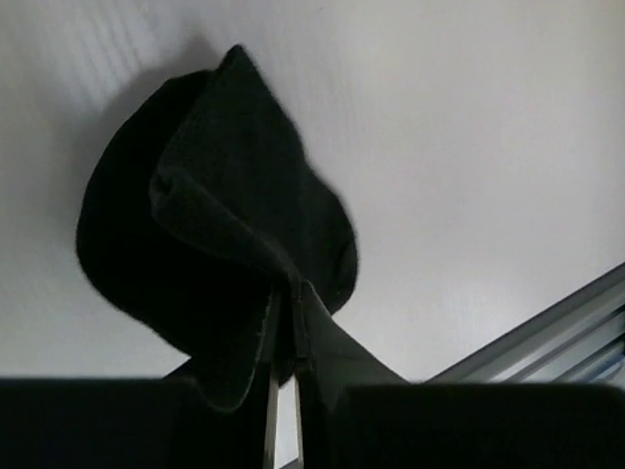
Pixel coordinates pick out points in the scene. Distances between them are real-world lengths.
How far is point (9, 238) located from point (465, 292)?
226 mm

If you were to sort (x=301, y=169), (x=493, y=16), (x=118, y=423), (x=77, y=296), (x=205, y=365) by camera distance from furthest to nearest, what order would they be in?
(x=493, y=16) > (x=301, y=169) > (x=77, y=296) > (x=205, y=365) > (x=118, y=423)

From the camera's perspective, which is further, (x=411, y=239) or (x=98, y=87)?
(x=411, y=239)

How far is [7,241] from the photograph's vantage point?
164 mm

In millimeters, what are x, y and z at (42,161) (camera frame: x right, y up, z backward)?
(-87, 23, -162)

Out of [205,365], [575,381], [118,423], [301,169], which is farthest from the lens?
[575,381]

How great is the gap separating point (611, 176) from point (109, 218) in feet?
0.978

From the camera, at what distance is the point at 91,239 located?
0.173 metres

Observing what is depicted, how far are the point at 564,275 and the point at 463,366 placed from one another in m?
0.093

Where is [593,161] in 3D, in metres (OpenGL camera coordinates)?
(0.168, 0.043, -0.309)

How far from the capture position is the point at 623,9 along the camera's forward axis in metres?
0.275

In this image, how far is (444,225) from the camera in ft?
0.866

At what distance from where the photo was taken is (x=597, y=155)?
31.0 cm

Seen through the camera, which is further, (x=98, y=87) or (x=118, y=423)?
(x=98, y=87)

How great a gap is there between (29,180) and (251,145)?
0.075 meters

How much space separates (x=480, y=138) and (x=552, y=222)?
9.1cm

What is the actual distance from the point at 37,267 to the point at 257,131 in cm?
9.0

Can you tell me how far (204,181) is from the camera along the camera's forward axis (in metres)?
0.173

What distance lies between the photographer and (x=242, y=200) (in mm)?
186

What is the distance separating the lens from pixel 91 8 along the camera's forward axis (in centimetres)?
15.3

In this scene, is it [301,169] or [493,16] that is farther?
[493,16]

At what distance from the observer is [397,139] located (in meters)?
0.230

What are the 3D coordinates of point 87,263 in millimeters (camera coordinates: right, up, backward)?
(-78, -10, -176)
